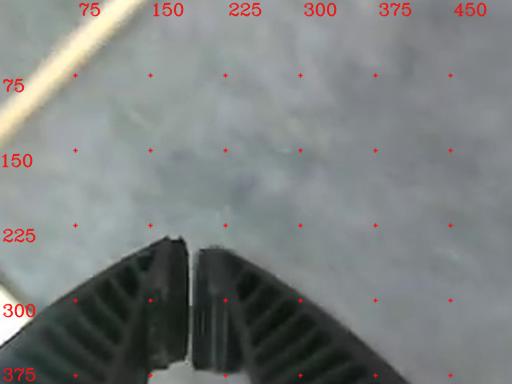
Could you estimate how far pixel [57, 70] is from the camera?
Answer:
about 240 millimetres
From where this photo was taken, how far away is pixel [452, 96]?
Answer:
about 246 millimetres
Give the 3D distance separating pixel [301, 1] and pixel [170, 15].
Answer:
about 41 millimetres
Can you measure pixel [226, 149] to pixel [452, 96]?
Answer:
about 72 millimetres
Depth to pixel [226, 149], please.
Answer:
about 246 millimetres
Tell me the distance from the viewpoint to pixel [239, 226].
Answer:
about 248 millimetres
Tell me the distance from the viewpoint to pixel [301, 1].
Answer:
about 242 millimetres
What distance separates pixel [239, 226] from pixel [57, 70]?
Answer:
about 73 millimetres
